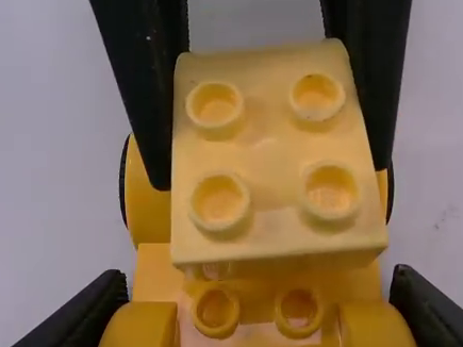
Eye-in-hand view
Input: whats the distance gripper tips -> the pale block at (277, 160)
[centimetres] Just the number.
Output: 4.0
